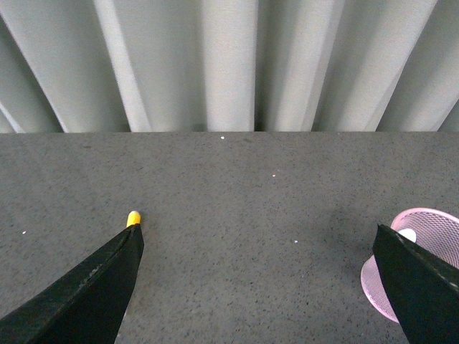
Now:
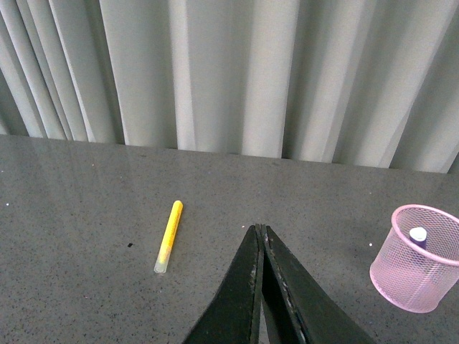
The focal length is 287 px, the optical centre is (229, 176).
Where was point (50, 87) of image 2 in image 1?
out of view
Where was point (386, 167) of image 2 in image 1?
[373, 130]
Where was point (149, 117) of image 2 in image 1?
[86, 98]
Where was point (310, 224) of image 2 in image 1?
[292, 221]
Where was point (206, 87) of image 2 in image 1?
[151, 55]
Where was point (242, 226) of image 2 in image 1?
[214, 236]
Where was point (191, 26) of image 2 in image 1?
out of view
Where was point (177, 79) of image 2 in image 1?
[110, 48]
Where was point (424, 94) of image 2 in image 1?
[420, 42]
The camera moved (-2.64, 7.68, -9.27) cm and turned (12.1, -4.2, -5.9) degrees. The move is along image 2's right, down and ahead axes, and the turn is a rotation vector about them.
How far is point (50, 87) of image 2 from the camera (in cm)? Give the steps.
Same point in image 1: out of view, so can't triangulate
Depth ≈ 57.1 cm
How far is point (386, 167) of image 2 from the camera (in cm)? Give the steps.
Same point in image 1: (373, 130)
Lens distortion: small
With the camera's turn undone = (373, 130) rotated by (-12.1, 4.2, 5.9) degrees = (400, 207)
Parallax in y = 207 - 167 = 40 px
Pixels from centre = 207 - 176 = 31 px
Depth = (focal length × move down - pixels from centre × move ahead) / parallax = (287 × 7.68 - 31 × (-9.27)) / 40 = (2204.16 - (-287.37)) / 40 = 2491.53 / 40 = 62.3 cm
